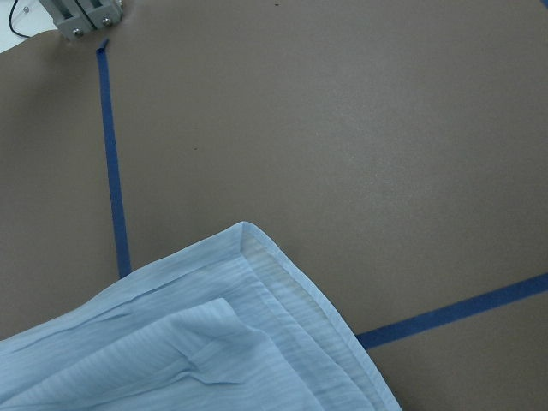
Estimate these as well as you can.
**Of the spot at pixel (x=460, y=48) and the spot at pixel (x=120, y=295), which is a longer way from the camera?**
spot at pixel (x=460, y=48)

